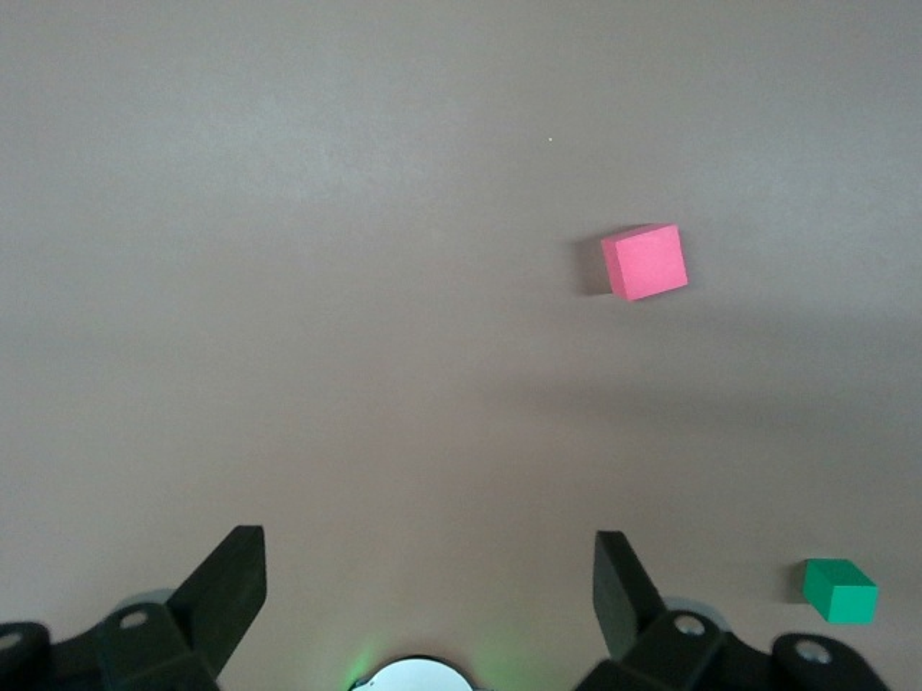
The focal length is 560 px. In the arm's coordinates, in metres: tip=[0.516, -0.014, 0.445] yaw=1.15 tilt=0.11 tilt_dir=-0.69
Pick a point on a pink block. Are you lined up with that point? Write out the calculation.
Pink block: at (644, 259)
Going straight down, the gripper lands at: (467, 329)
Offset right in the picture: about 0.170 m
Offset up in the picture: about 0.073 m
Picture right, in the arm's axes = (cos(yaw), sin(yaw)) = (cos(1.15), sin(1.15)) = (0.408, 0.913)
Picture up, in the arm's axes = (-sin(yaw), cos(yaw)) = (-0.913, 0.408)
Move = offset right * picture right + offset up * picture up = 0.170 * (0.408, 0.913) + 0.073 * (-0.913, 0.408) = (0.003, 0.185) m
Target = tip + move = (0.516, -0.014) + (0.003, 0.185) = (0.519, 0.171) m
Distance to move = sqrt(0.003^2 + 0.185^2) = 0.185 m
Lined up (within 0.02 m)? 0.185 >= 0.02, so no
